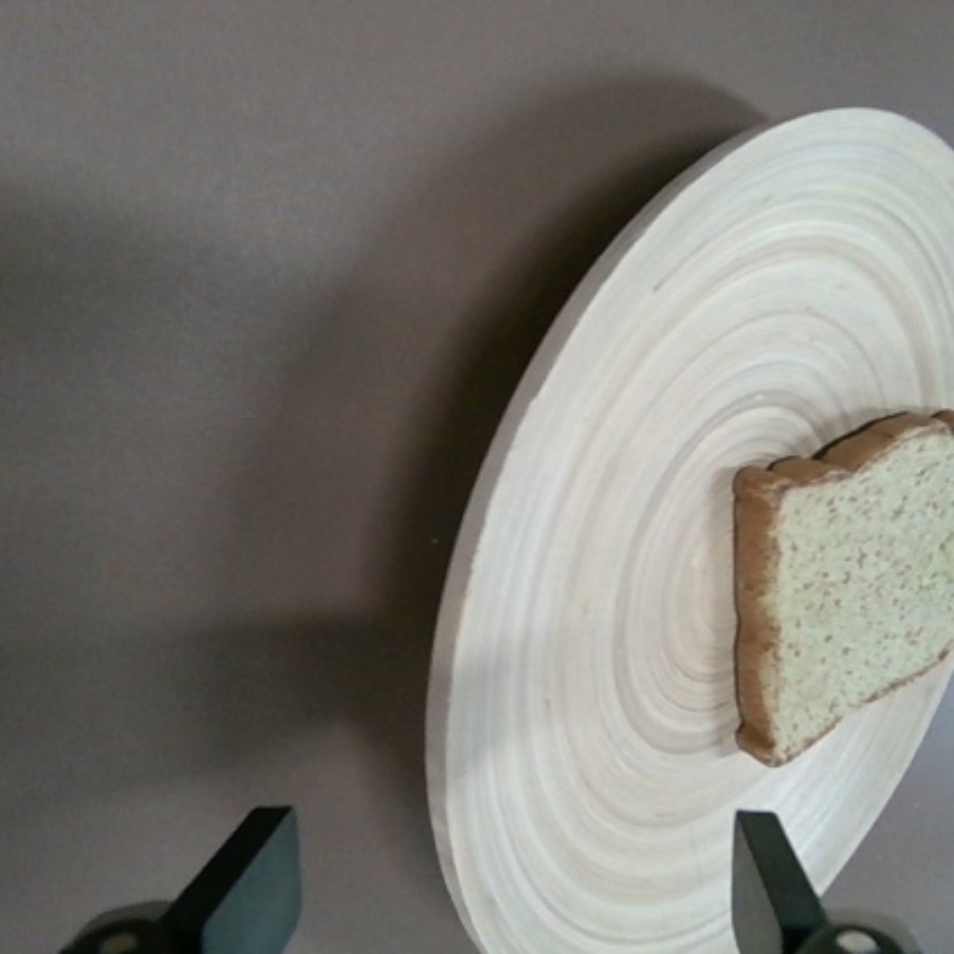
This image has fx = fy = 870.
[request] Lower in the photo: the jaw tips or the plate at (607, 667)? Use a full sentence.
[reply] In the photo, the jaw tips appear lower than the plate at (607, 667).
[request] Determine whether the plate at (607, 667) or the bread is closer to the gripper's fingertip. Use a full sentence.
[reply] Comparing the plate with the bread, the fingertips are nearer to the plate.
